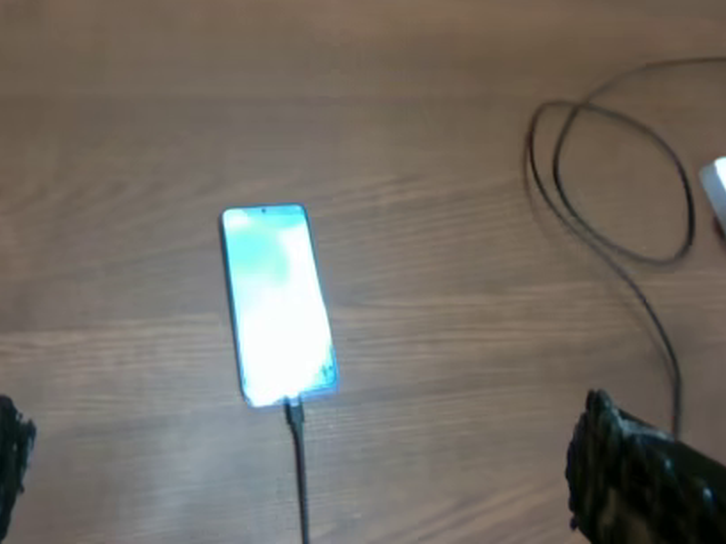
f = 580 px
- the phone near (x=282, y=329) left-right relation to gripper: left
- the phone near (x=282, y=329) offset from the gripper tips along pointing direction: 12.0 inches
